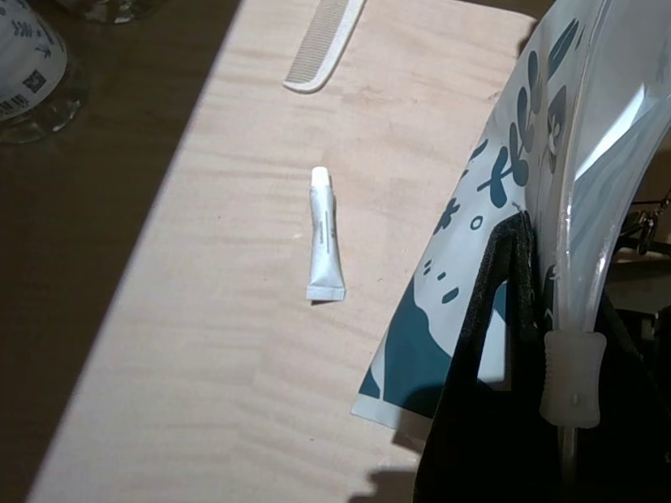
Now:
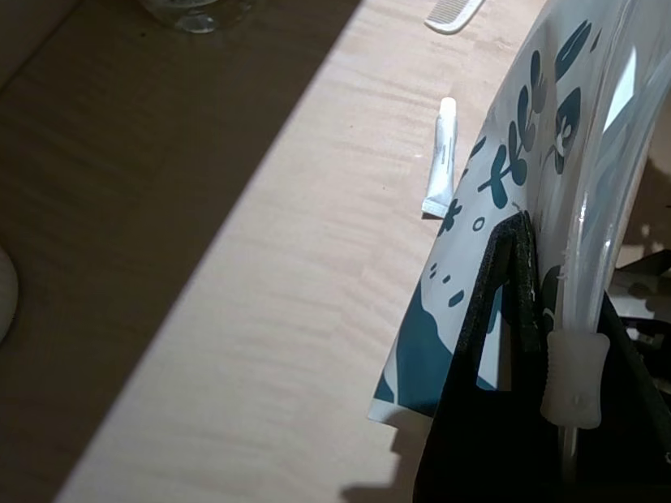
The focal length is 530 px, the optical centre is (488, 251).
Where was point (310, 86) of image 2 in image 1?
[166, 180]
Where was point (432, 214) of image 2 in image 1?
[319, 300]
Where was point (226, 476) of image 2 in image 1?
out of view
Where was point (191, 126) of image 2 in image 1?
[34, 251]
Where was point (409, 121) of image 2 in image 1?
[282, 198]
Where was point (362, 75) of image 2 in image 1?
[222, 156]
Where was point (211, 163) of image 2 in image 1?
[65, 289]
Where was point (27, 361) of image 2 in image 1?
out of view
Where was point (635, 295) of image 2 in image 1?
hidden
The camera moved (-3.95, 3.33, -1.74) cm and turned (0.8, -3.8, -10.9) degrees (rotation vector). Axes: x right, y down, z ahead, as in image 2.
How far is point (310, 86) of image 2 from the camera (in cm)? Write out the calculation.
Same point in image 1: (166, 180)
Lens distortion: small
Without the rotation = (166, 180) rotated by (-0.8, 3.8, 10.9) degrees = (230, 136)
Parallax in x = 230 - 310 = -80 px
Pixels from centre = 230 - 488 = -258 px
Depth = (focal length * move right - pixels from centre * move ahead) / parallax = (530 * (-3.95) - (-258) * (-1.74)) / (-80) = (-2093.5 - 448.92) / (-80) = -2542.42 / (-80) = 31.8 cm
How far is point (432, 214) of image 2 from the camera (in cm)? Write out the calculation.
Same point in image 1: (319, 300)
Lens distortion: small
Without the rotation = (319, 300) rotated by (-0.8, 3.8, 10.9) degrees = (350, 277)
Parallax in x = 350 - 432 = -82 px
Pixels from centre = 350 - 488 = -138 px
Depth = (focal length * move right - pixels from centre * move ahead) / parallax = (530 * (-3.95) - (-138) * (-1.74)) / (-82) = (-2093.5 - 240.12) / (-82) = -2333.62 / (-82) = 28.5 cm
